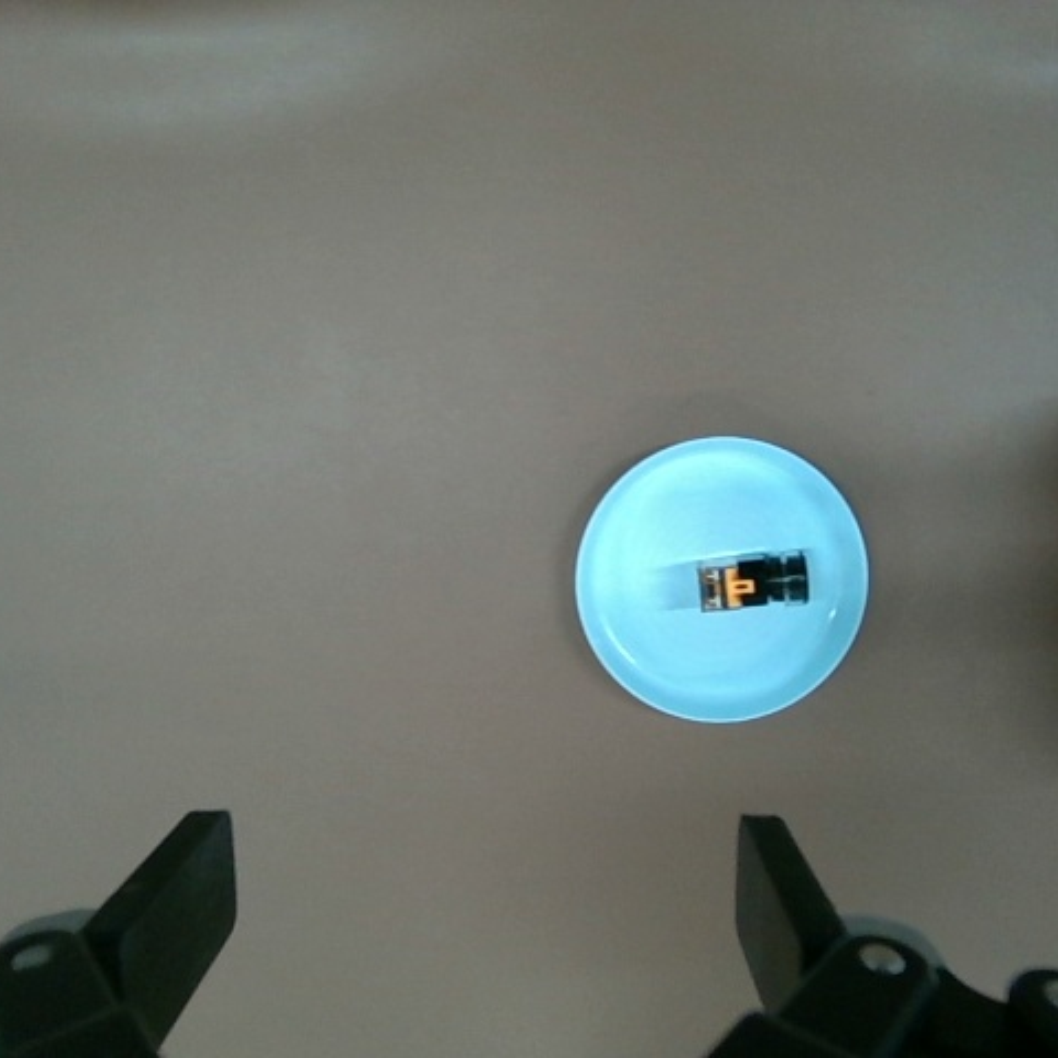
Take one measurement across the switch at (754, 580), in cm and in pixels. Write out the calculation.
Physical span ≈ 6.5 cm
Opposite edges: (700, 586), (805, 576)
Apparent span = √((805 - 700)² + (586 - 576)²) = 105 px
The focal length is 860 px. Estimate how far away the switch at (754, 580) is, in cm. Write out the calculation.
Distance = focal length · physical span / apparent span = 860 · 6.5 / 105 = 53.2 cm
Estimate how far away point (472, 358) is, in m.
0.557
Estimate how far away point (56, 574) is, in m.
0.590
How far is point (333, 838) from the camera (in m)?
0.600
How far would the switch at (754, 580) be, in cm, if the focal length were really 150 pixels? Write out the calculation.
Distance = focal length · physical span / apparent span = 150 · 6.5 / 105 = 9.3 cm
